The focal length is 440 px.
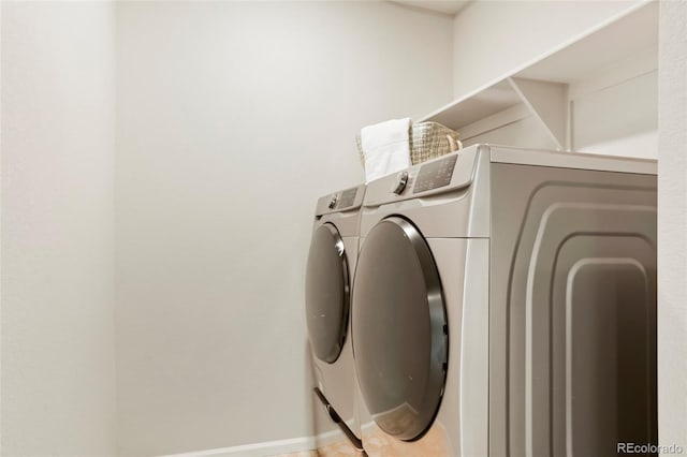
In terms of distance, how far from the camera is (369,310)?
4.14ft

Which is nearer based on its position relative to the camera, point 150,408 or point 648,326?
point 648,326

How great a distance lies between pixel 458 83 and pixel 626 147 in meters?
1.23

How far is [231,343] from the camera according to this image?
87.4 inches

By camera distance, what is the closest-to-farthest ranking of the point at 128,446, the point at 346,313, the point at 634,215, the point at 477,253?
the point at 477,253 < the point at 634,215 < the point at 346,313 < the point at 128,446

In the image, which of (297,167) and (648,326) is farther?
(297,167)

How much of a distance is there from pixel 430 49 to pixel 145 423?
2.50m

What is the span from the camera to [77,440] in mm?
1123

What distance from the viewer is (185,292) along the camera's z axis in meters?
2.15

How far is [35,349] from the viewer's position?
2.53 ft

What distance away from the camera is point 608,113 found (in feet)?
5.25

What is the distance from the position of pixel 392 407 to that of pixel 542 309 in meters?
0.46

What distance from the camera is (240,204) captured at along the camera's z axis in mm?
2238

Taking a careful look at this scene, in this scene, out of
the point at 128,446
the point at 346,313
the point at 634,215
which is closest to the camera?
the point at 634,215

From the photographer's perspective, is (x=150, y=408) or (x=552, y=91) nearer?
(x=552, y=91)

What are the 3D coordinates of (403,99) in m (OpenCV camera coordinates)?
(0.34, -0.74, 2.52)

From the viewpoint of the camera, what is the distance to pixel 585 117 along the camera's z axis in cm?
170

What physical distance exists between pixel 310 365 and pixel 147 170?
1.28 m

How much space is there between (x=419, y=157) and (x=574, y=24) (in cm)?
81

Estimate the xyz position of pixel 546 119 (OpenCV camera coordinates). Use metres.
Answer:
(0.82, -0.44, 1.77)

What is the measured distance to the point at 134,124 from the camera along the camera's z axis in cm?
208

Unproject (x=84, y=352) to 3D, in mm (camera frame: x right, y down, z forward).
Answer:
(-732, 350, 1237)

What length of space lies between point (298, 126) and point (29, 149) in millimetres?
1669
